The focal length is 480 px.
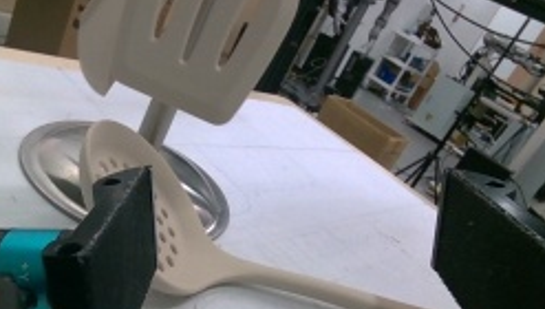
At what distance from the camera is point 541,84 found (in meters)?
3.640

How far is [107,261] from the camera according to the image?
0.235 feet

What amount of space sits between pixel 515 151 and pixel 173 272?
11.878ft

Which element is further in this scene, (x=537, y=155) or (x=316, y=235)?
(x=537, y=155)

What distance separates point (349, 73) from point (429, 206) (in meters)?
3.355

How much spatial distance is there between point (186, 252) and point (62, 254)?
0.704 feet

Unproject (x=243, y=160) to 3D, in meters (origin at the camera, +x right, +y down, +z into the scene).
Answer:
(-0.028, 0.006, 0.464)

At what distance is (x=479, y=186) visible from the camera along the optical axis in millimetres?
93

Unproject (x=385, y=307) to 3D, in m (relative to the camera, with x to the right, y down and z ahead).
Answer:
(0.073, 0.100, 0.310)

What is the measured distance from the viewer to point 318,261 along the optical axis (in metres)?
0.358

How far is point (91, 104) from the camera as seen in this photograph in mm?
405

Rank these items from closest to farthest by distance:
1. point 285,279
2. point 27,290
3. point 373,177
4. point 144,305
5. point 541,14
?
point 27,290 < point 144,305 < point 285,279 < point 373,177 < point 541,14

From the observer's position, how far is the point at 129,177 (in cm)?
9.1

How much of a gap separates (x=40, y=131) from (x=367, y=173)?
41.8 centimetres

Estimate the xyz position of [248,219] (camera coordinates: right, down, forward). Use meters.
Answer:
(-0.019, 0.050, 0.362)

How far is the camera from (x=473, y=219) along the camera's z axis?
91 millimetres

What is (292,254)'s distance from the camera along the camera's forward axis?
0.347 metres

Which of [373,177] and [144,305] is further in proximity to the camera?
[373,177]

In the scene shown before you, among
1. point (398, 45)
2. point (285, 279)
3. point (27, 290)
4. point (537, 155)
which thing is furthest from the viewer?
point (398, 45)

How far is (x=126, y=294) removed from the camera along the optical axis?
0.079 m

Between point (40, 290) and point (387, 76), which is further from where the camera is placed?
point (387, 76)

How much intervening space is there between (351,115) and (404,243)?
6.013 ft

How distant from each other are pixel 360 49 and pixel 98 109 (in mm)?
3629
